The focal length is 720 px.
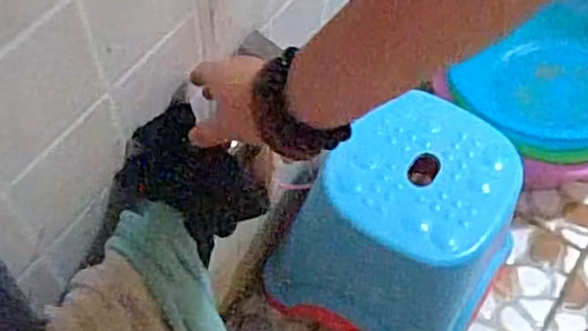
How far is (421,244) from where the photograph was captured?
88.4 centimetres

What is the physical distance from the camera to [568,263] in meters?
1.213

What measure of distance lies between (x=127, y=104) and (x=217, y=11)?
0.372 ft

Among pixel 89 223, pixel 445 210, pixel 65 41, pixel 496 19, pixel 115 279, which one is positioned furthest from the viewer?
pixel 445 210

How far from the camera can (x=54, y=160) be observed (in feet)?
1.655

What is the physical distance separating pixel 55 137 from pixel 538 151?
86.6 centimetres

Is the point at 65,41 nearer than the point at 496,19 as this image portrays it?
No

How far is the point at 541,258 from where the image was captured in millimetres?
1208

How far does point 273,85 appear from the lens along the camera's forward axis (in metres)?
0.447

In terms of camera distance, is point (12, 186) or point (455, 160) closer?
point (12, 186)

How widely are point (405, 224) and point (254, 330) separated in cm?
36.9

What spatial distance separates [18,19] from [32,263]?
22.8 centimetres

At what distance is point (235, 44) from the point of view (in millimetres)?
637

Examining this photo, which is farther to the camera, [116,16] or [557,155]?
[557,155]

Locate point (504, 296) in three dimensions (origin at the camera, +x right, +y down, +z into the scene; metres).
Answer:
(0.348, 0.217, 1.181)

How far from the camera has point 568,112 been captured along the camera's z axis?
1.150m

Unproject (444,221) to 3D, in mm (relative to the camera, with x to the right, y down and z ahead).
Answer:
(188, 70, 895)

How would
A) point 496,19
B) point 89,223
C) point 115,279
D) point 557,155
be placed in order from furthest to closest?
1. point 557,155
2. point 89,223
3. point 115,279
4. point 496,19

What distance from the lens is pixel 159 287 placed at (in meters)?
0.565

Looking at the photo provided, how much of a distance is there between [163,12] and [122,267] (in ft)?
0.623

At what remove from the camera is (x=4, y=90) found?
0.419m

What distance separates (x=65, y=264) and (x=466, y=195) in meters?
0.526

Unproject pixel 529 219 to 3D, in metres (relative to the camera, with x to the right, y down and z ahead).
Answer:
(0.413, 0.096, 1.261)
